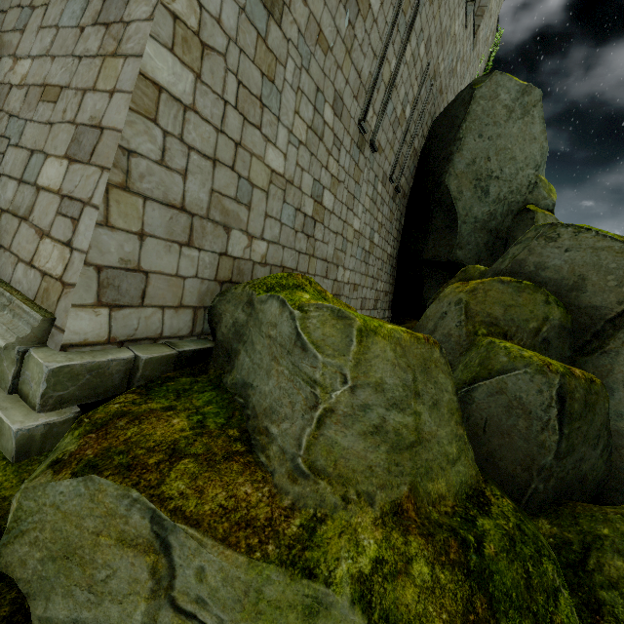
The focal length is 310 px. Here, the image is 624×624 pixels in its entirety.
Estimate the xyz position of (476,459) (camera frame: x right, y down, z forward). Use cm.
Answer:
(156, 140, 296)

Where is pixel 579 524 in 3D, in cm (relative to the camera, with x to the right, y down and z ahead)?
(221, 175, 258)

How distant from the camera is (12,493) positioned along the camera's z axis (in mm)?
2078

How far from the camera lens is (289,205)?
17.3ft

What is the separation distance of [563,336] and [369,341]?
323cm

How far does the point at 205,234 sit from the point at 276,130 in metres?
2.09

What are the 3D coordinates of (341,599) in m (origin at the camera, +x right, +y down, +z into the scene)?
(0.14, 1.34, 1.45)

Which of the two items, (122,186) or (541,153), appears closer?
(122,186)

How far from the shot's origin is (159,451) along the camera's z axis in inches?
79.2

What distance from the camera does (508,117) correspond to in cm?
988

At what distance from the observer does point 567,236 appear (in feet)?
14.4

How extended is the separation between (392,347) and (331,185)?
514 cm

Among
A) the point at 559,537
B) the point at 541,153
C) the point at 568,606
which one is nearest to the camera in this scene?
the point at 568,606

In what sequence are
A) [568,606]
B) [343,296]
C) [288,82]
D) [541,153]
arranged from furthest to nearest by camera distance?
[541,153], [343,296], [288,82], [568,606]

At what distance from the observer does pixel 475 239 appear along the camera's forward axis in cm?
1070

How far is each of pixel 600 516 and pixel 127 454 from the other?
3.70 m

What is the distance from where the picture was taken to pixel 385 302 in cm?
1270

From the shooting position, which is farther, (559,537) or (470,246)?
(470,246)

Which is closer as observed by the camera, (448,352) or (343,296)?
(448,352)

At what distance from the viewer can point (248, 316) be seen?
11.0 ft

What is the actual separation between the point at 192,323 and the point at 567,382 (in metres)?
4.00

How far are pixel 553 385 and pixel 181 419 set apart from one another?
3246 mm

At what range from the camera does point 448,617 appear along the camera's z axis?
5.05 ft
